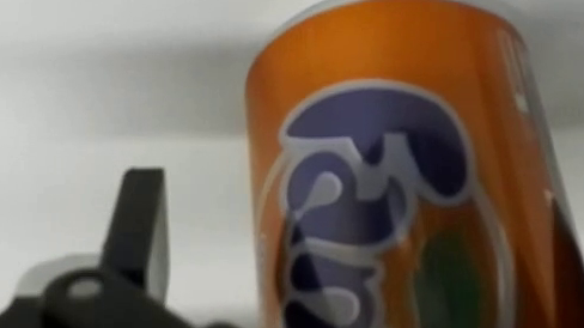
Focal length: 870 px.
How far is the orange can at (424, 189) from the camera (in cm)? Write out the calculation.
True size ≈ 5.2 cm
Edge pixels: (253, 202), (560, 179)
Apparent size = √((560 − 253)² + (202 − 179)²) = 308 px
Depth = focal length × true size / apparent size = 870 × 5.2 / 308 = 14.7 cm
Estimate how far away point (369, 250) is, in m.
0.133
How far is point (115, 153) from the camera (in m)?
0.203
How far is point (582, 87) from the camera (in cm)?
18.7
